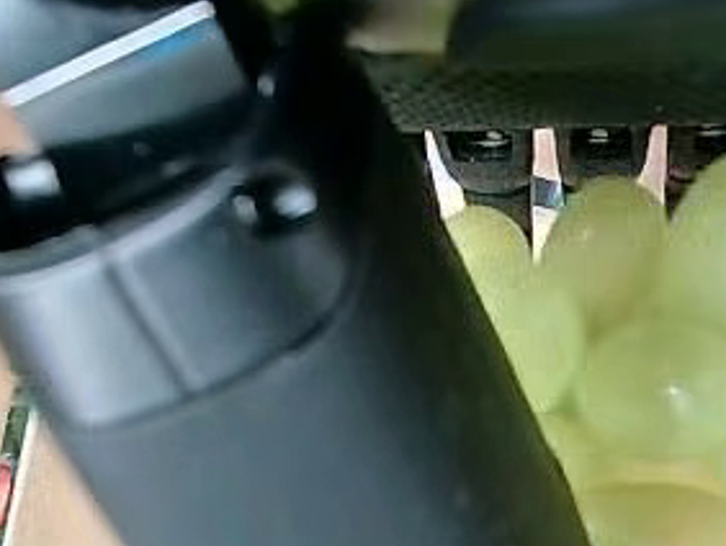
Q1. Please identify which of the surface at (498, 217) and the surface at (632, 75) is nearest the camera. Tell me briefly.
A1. The surface at (632, 75) is nearer.

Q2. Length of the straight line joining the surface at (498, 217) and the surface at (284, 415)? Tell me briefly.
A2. About 78 mm.

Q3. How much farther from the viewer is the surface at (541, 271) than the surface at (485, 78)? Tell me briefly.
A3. My estimate is 27 mm.

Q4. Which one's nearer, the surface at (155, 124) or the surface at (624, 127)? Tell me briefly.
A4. The surface at (155, 124) is nearer.

